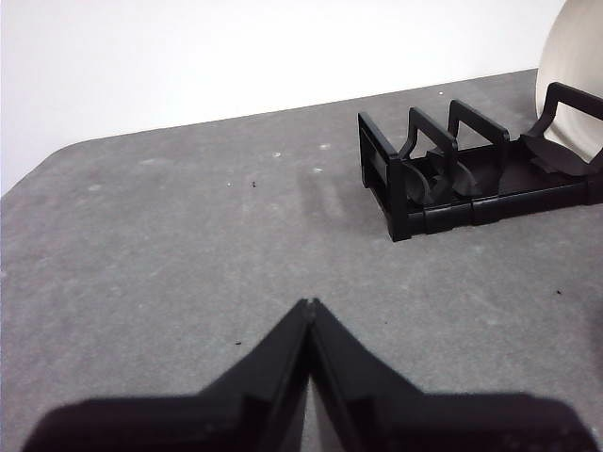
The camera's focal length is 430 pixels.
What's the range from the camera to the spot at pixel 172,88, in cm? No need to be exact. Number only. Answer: 71
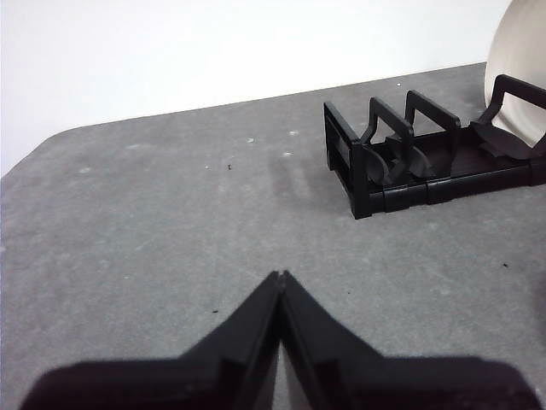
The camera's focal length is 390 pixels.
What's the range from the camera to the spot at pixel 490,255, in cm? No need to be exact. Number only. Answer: 30
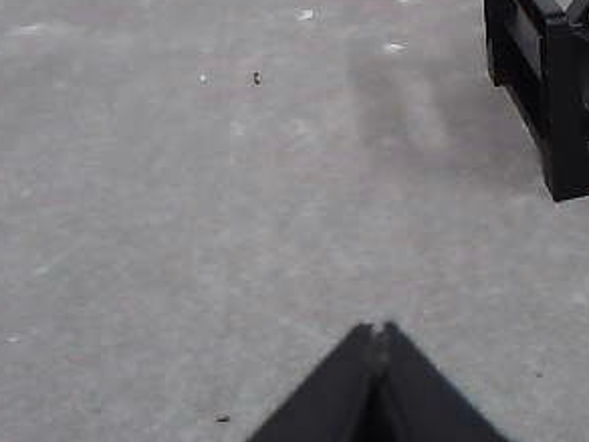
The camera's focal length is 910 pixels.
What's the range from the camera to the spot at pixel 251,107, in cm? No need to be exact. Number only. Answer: 48
